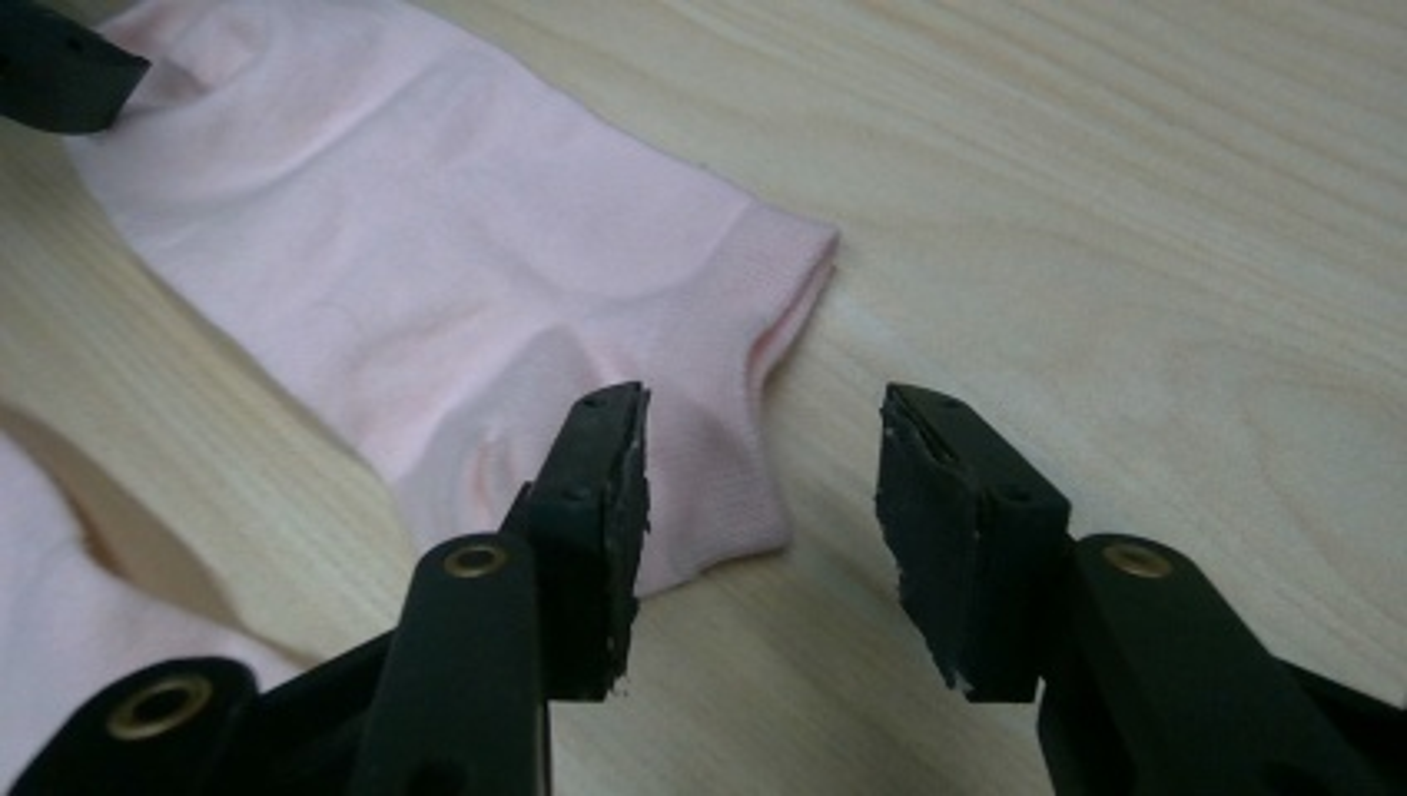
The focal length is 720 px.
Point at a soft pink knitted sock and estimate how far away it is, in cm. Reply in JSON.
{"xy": [452, 253], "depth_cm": 13.0}
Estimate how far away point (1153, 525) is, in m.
0.12
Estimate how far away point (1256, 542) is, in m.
0.11
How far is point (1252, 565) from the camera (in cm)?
11.3
